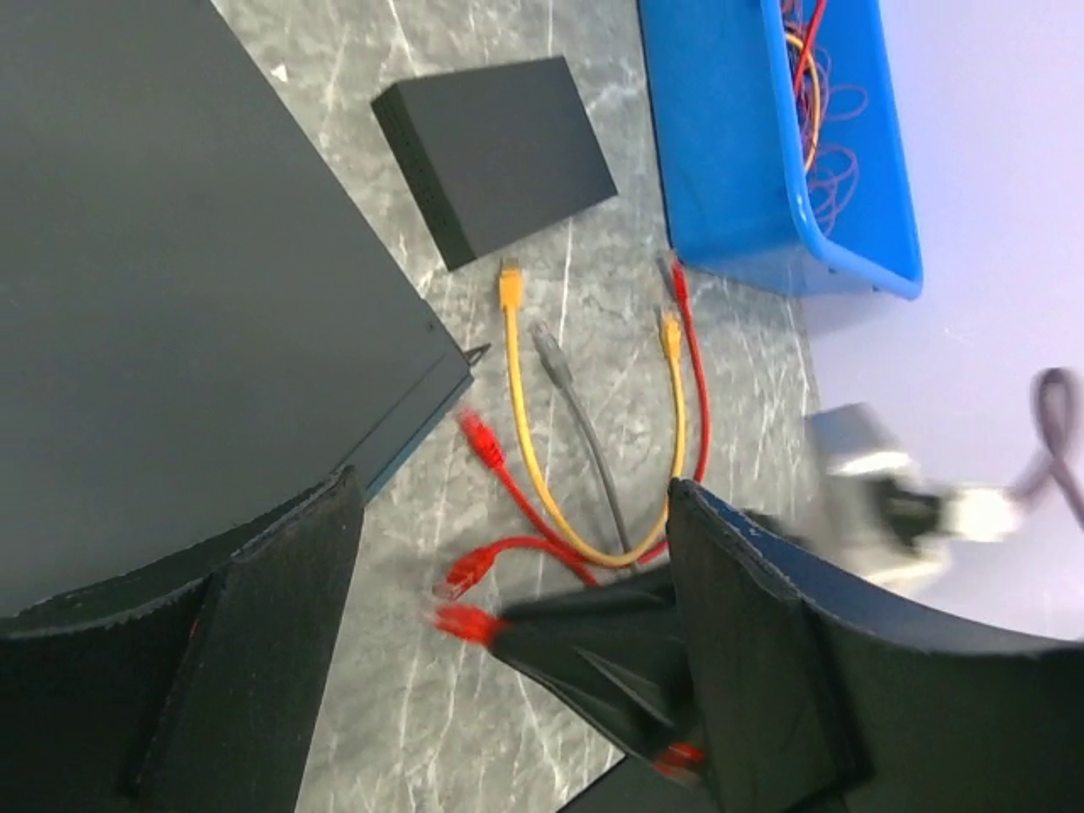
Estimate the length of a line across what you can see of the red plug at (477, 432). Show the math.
Physical size ≈ 3.7 cm
Edges: (465, 411), (499, 467)
Size in the image = √((499 − 465)² + (467 − 411)²) = 66 px
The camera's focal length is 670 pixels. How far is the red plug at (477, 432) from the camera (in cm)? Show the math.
Depth = focal length × physical size / size in the image = 670 × 3.7 / 66 = 37.6 cm
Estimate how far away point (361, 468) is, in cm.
27.3
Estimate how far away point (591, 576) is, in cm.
42.2
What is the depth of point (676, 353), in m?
0.532
